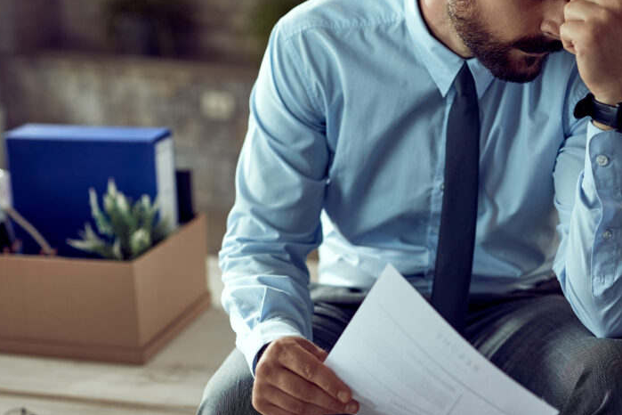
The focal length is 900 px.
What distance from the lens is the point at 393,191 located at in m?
1.29

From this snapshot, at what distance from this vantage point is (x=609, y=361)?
101 centimetres

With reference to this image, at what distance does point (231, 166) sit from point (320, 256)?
8.36 ft

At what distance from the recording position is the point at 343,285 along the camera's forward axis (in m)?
1.37

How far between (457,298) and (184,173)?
22.9 inches

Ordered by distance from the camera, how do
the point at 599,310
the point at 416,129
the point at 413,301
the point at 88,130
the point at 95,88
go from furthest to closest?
the point at 95,88 → the point at 88,130 → the point at 416,129 → the point at 599,310 → the point at 413,301

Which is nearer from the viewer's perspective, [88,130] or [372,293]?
[372,293]

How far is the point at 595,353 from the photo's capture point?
1.04m

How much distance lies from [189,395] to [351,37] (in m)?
0.56

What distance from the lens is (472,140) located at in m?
1.22

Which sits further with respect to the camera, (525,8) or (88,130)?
(88,130)

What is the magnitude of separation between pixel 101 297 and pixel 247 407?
0.44m

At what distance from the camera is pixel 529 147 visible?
4.11ft

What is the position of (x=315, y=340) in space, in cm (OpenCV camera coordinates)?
(1, 18, 121)

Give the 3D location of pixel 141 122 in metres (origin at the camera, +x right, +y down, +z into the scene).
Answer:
(-0.77, -0.39, 4.10)

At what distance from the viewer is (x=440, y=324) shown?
89 cm

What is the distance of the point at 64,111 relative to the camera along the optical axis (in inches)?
170

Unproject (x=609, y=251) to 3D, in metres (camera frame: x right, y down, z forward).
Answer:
(0.36, 0.05, 1.08)

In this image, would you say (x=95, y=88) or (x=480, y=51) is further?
(x=95, y=88)

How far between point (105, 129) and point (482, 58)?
690mm

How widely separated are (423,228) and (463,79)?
223mm

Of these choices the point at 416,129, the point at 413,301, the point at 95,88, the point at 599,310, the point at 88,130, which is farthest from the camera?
the point at 95,88

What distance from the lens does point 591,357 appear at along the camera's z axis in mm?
1032
